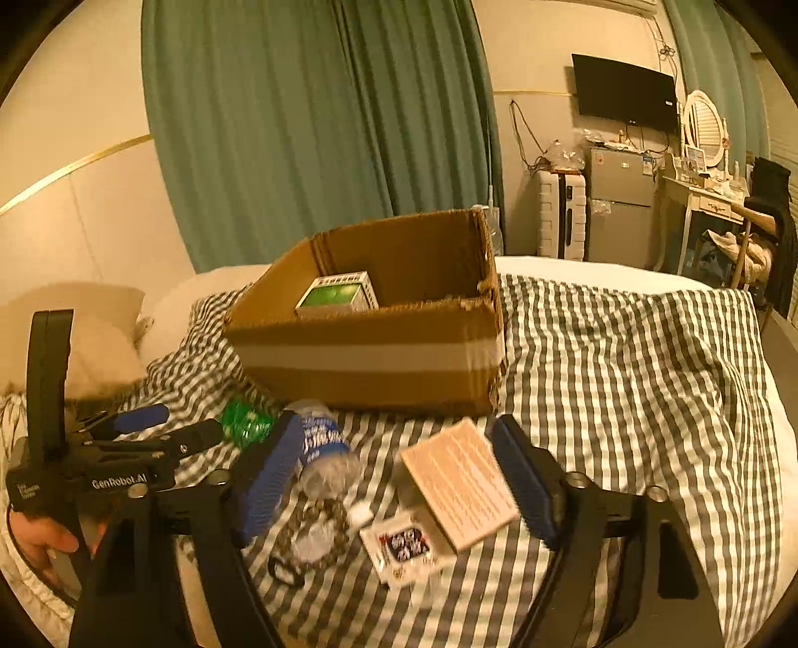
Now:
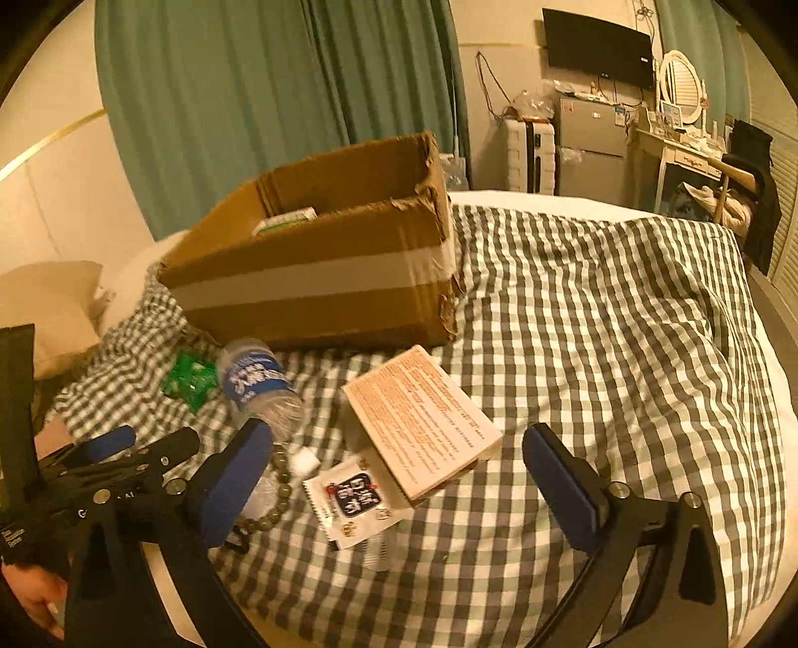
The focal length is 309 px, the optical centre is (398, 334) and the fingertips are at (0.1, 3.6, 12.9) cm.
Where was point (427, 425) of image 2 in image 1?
[474, 489]
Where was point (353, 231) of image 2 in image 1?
[421, 323]
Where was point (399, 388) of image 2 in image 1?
[451, 457]
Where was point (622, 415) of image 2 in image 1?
[635, 481]
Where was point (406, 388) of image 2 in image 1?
[457, 457]
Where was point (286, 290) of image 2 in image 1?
[351, 364]
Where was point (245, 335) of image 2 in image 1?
[306, 396]
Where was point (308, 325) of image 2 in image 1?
[366, 393]
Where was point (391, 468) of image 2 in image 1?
[442, 523]
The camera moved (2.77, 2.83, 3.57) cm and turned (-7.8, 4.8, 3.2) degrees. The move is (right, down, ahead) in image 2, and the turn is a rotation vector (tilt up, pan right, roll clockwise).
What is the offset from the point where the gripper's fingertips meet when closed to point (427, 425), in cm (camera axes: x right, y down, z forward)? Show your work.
In image 1: (474, 489)
Lens distortion: too large to triangulate
Depth ≈ 20.0 cm
Right of the camera ≈ 1.9 cm
Down from the camera ≈ 6.1 cm
Offset = (right, down, depth) - fingertips = (1.9, 6.1, 20.0) - (0.1, 3.6, 12.9) = (1.8, 2.5, 7.1) cm
Between the fingers? no
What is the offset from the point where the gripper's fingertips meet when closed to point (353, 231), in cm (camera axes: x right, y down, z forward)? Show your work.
In image 1: (421, 323)
Lens distortion: too large to triangulate
Depth ≈ 19.5 cm
Right of the camera ≈ -3.0 cm
Down from the camera ≈ -6.9 cm
Offset = (right, down, depth) - fingertips = (-3.0, -6.9, 19.5) - (0.1, 3.6, 12.9) = (-3.1, -10.5, 6.6) cm
Between the fingers? no
